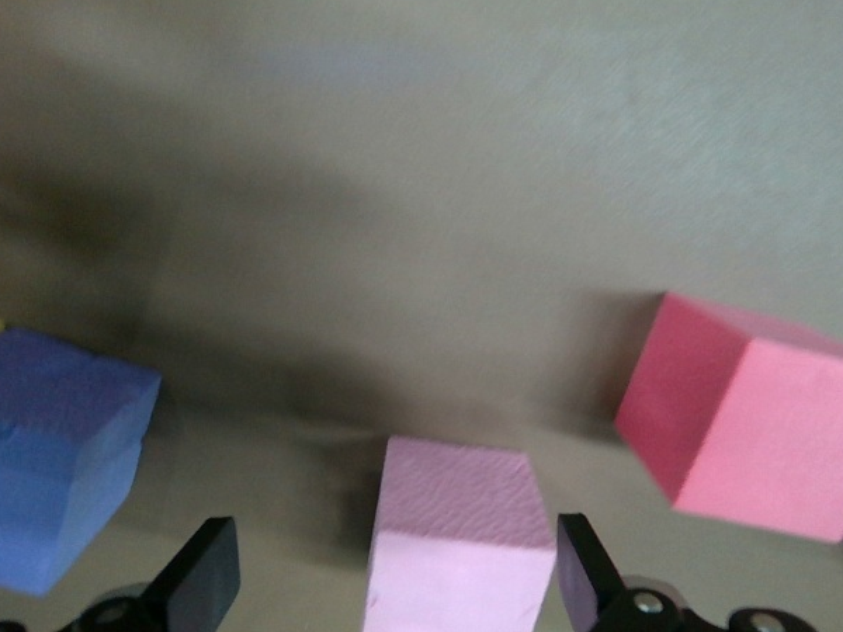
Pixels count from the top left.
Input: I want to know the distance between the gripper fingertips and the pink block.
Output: ~1.0 inches
